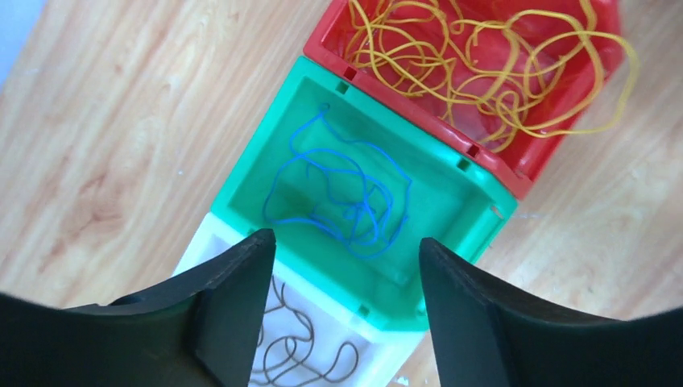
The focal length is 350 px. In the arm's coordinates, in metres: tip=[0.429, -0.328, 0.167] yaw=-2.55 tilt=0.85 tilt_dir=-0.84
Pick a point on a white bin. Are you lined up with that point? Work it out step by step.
White bin: pixel (201, 243)
Going straight down, the gripper lands at: (376, 214)
Offset right in the picture: about -0.113 m
Offset up in the picture: about -0.018 m
Picture right, in the arm's axes = (cos(yaw), sin(yaw)) = (cos(-2.55), sin(-2.55)) = (-0.830, -0.558)
Picture up, in the arm's axes = (-sin(yaw), cos(yaw)) = (0.558, -0.830)
Move = offset right * picture right + offset up * picture up = -0.113 * (-0.830, -0.558) + (-0.018) * (0.558, -0.830) = (0.084, 0.078) m
Target = tip + move = (0.429, -0.328) + (0.084, 0.078) = (0.513, -0.250) m
Length of the move = sqrt(0.084^2 + 0.078^2) = 0.115 m
Lined up (within 0.02 m)? 0.115 >= 0.02, so no
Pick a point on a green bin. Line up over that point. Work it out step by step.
Green bin: pixel (451, 201)
Going straight down, the gripper lands at: (376, 214)
Offset right in the picture: about 0.061 m
Offset up in the picture: about 0.012 m
Picture right, in the arm's axes = (cos(yaw), sin(yaw)) = (cos(-2.55), sin(-2.55)) = (-0.830, -0.558)
Picture up, in the arm's axes = (-sin(yaw), cos(yaw)) = (0.558, -0.830)
Move = offset right * picture right + offset up * picture up = 0.061 * (-0.830, -0.558) + 0.012 * (0.558, -0.830) = (-0.044, -0.044) m
Target = tip + move = (0.429, -0.328) + (-0.044, -0.044) = (0.385, -0.372) m
Length of the move = sqrt((-0.044)^2 + (-0.044)^2) = 0.062 m
Lined up before moving (within 0.02 m)? 0.062 >= 0.02, so no
